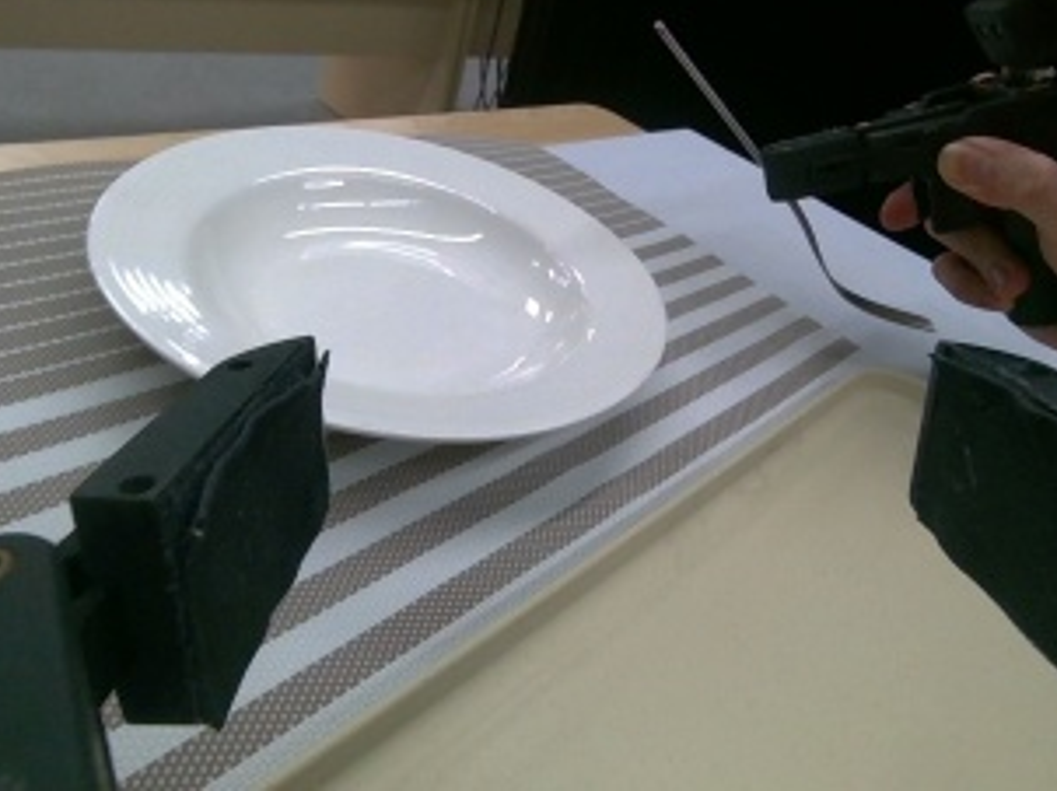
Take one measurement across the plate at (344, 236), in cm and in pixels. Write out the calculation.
Physical size ≈ 20.4 cm
Edges: (87, 233), (663, 334)
Size in pixels = √((663 - 87)² + (334 - 233)²) = 585 px
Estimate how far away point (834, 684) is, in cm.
22.6
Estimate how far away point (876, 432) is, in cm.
34.2
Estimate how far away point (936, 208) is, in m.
0.329
